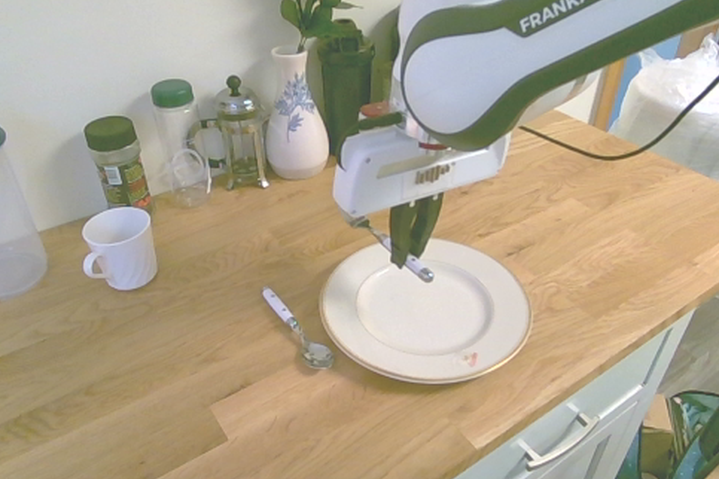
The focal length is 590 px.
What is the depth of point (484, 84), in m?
0.372
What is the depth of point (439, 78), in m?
0.386
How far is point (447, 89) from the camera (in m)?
0.386
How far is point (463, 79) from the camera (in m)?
0.377
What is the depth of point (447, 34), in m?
0.379
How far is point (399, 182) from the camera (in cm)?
57.3
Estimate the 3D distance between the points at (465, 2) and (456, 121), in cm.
13.0
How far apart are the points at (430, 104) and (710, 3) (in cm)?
16.5
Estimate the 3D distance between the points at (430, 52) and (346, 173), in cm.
18.1
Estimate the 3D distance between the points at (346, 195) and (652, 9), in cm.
30.6
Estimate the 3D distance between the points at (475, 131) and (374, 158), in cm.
15.7
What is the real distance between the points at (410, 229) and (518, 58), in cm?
29.7
